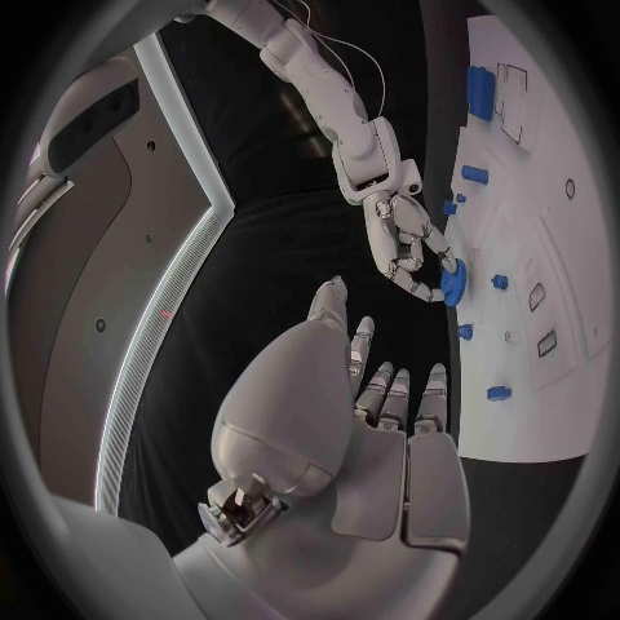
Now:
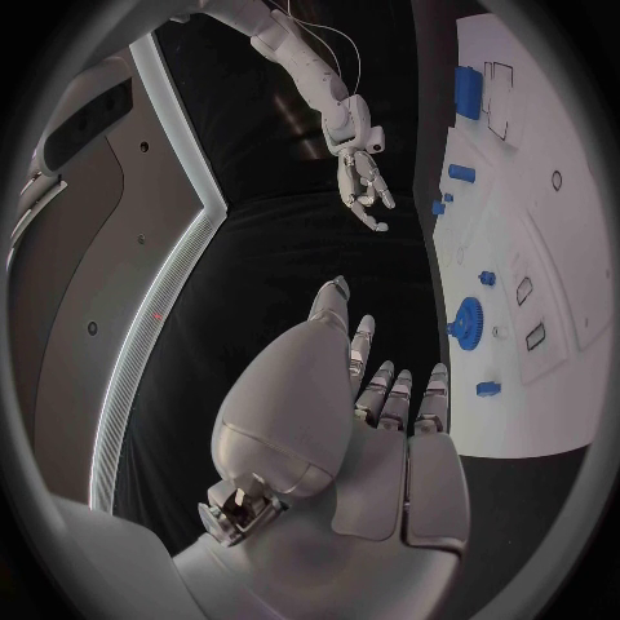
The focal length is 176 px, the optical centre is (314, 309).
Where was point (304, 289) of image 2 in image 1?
[312, 289]
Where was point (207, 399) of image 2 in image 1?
[214, 397]
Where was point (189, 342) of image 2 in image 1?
[196, 340]
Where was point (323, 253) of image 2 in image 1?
[331, 252]
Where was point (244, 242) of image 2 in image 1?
[252, 240]
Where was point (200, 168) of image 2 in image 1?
[208, 166]
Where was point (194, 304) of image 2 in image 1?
[201, 301]
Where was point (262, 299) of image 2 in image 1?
[270, 297]
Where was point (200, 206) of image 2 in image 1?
[208, 204]
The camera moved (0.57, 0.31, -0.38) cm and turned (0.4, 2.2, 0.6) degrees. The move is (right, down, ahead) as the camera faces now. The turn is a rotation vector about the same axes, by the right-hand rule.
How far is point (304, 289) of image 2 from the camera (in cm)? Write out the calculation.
Same point in image 1: (312, 289)
Lens distortion: small
Corrected for the turn = (312, 289) rotated by (-0.4, -2.2, -0.6) degrees = (305, 290)
Disparity in x = 305 − 304 = 1 px, too small to triangulate
Depth by eye ≈ 66.7 cm
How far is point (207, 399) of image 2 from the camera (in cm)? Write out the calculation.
Same point in image 1: (214, 397)
Lens distortion: too large to triangulate
Depth by eye ≈ 61.2 cm
